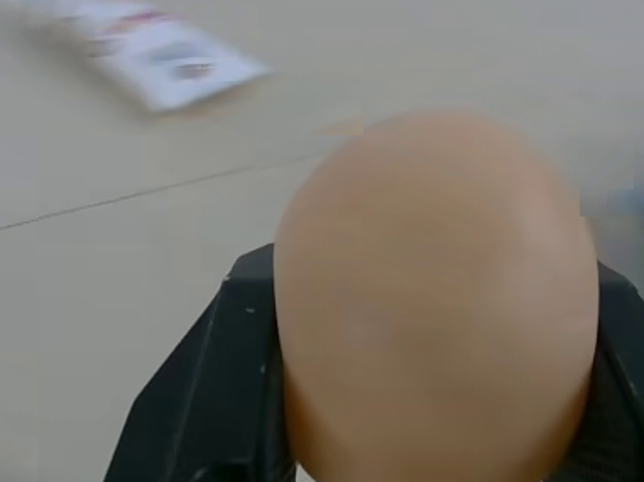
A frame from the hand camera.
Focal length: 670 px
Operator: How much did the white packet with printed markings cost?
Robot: The photo can't show what the packet cost.
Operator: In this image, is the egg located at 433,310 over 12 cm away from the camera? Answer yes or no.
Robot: no
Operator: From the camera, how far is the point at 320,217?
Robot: 6.9 cm
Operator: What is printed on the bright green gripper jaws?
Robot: The gripper jaws are black, not bright green, and no printing can be made out on them.
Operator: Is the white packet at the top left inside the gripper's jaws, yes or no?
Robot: No
